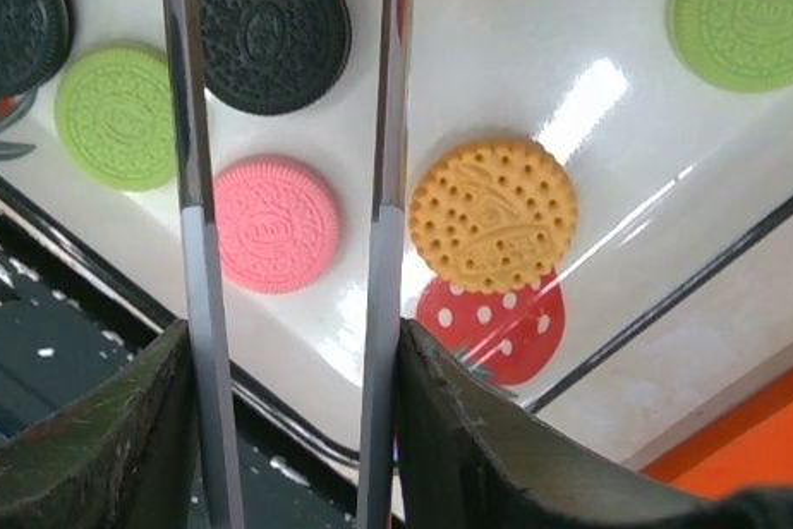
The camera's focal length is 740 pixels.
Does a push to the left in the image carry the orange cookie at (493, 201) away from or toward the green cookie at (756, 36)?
Away from.

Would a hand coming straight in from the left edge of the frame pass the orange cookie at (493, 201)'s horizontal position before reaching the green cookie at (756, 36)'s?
Yes.

